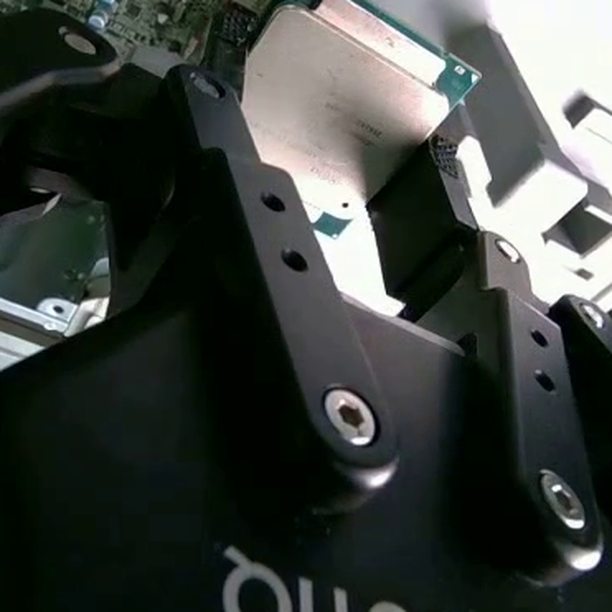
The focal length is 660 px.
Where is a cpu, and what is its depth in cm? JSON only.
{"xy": [350, 86], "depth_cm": 14.2}
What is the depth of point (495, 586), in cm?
7.2
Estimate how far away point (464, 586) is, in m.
0.070
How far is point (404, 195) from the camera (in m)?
0.151
